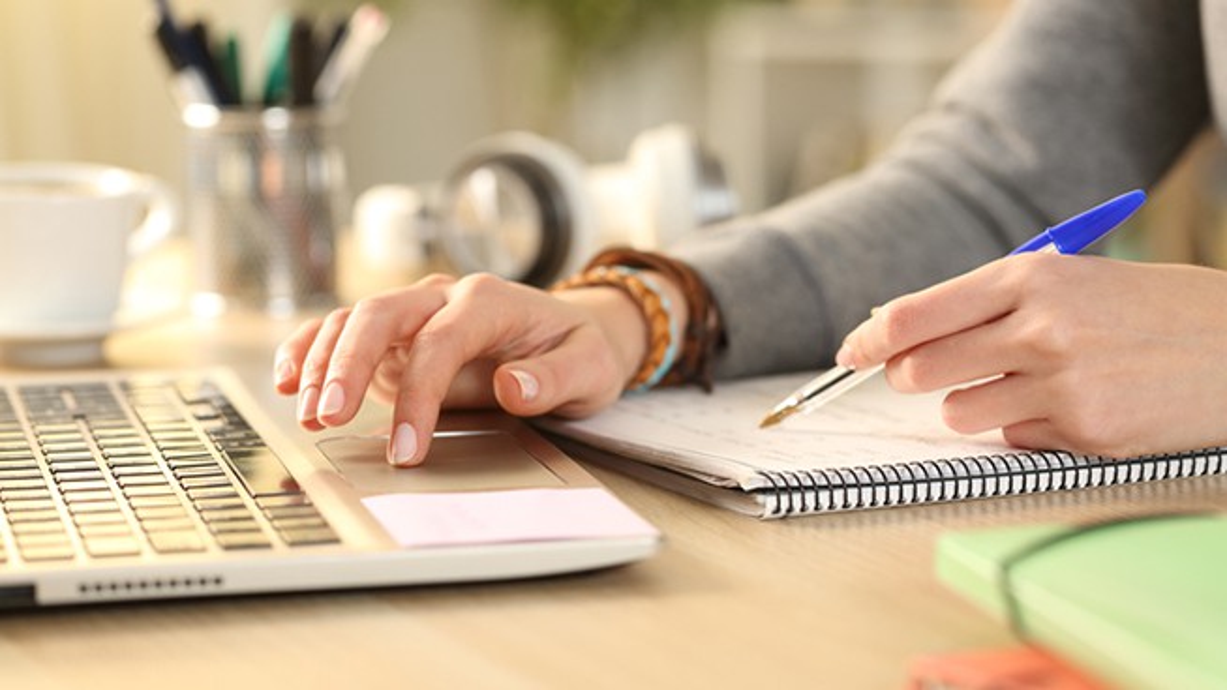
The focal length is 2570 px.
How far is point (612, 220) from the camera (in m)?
1.290
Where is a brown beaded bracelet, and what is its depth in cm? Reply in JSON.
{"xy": [696, 314], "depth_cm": 93.5}
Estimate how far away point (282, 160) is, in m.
1.173
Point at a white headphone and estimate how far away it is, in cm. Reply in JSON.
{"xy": [558, 205], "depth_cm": 121.5}
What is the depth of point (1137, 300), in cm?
79.2
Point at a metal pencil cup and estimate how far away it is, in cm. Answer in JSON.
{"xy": [263, 209], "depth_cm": 117.5}
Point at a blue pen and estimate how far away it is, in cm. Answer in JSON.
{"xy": [1040, 242], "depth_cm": 81.2}
